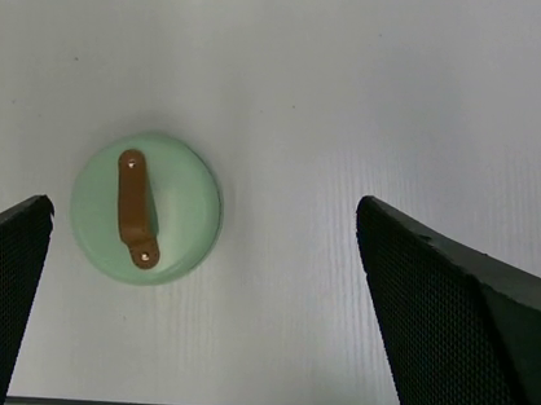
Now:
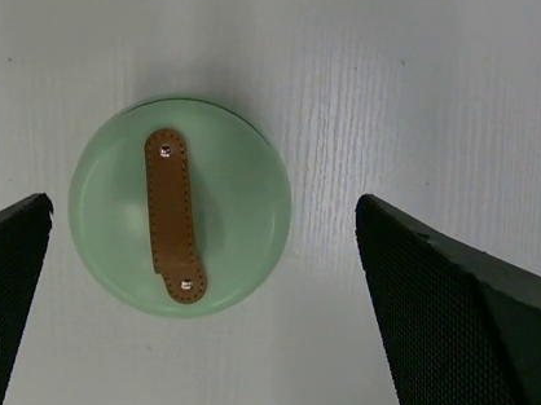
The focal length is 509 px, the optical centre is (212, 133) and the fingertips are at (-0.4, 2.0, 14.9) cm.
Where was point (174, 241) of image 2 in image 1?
[133, 221]
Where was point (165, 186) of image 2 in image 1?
[129, 186]
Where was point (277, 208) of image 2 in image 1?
[207, 201]
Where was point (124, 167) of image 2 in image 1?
[104, 175]
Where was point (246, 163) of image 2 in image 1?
[185, 171]
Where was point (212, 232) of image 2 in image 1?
[163, 218]
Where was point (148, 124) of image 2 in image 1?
[122, 148]
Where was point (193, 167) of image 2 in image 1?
[149, 174]
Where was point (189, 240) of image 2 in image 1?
[143, 221]
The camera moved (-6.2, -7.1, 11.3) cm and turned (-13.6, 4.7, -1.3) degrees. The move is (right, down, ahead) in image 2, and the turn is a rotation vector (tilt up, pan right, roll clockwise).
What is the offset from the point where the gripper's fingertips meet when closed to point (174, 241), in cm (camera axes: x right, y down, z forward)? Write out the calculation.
Match in image 1: (133, 221)
Lens distortion: small
Corrected for the turn = (133, 221) rotated by (13.6, -4.7, 1.3) degrees = (90, 97)
Shift in y = 97 - 241 = -144 px
Pixels from centre = 97 - 133 = -36 px
Depth = (focal length * move down - pixels from centre * move ahead) / shift = (509 * (-7.1) - (-36) * 11.3) / (-144) = (-3613.9 - (-406.8)) / (-144) = -3207.1 / (-144) = 22.3 cm
Right of the camera = (x - centre x) * depth / focal length = (174 - 212) * 22.3 / 509 = -1.7 cm
Down from the camera = (y - centre y) * depth / focal length = (241 - 133) * 22.3 / 509 = 4.7 cm
From the fingertips = (right, down, depth) - fingertips = (-1.7, 4.7, 22.3) - (-0.4, 2.0, 14.9) = (-1.3, 2.7, 7.4) cm
Between the fingers? no
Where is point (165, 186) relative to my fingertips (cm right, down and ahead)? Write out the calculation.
Match in image 1: (129, 186)
Lens distortion: small
Corrected for the turn = (129, 186) rotated by (13.6, -4.7, 1.3) degrees = (85, 62)
Shift in y = 62 - 186 = -124 px
Pixels from centre = 62 - 133 = -71 px
Depth = (focal length * move down - pixels from centre * move ahead) / shift = (509 * (-7.1) - (-71) * 11.3) / (-124) = (-3613.9 - (-802.3)) / (-124) = -2811.6 / (-124) = 22.7 cm
Right of the camera = (x - centre x) * depth / focal length = (165 - 212) * 22.7 / 509 = -2.1 cm
Down from the camera = (y - centre y) * depth / focal length = (186 - 133) * 22.7 / 509 = 2.4 cm
From the fingertips = (right, down, depth) - fingertips = (-2.1, 2.4, 22.7) - (-0.4, 2.0, 14.9) = (-1.7, 0.4, 7.8) cm
Between the fingers? no
